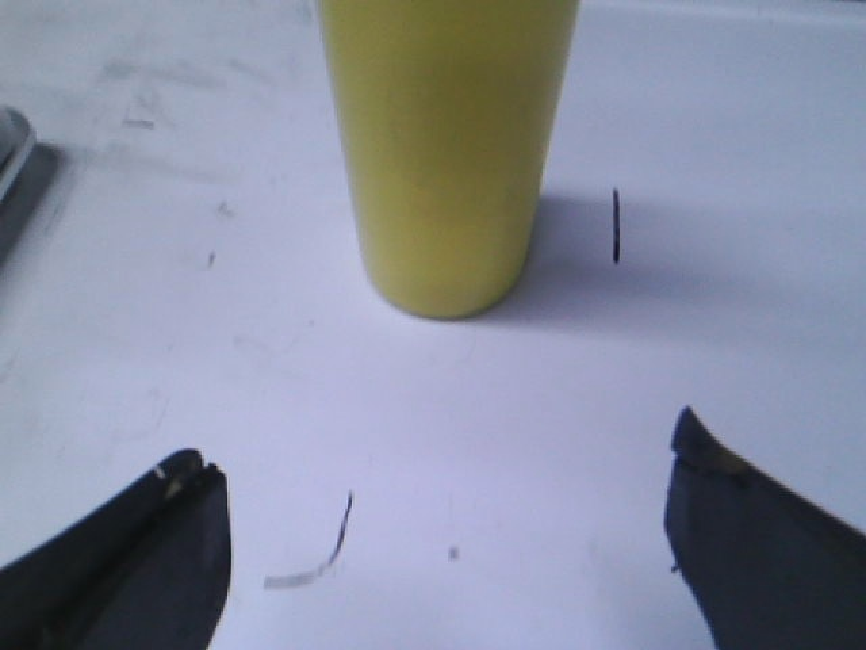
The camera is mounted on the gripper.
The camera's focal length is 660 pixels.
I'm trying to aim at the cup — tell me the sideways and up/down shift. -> Go 0.1 centimetres to the right and 6.5 centimetres up.
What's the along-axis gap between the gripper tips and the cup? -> 5.6 centimetres more.
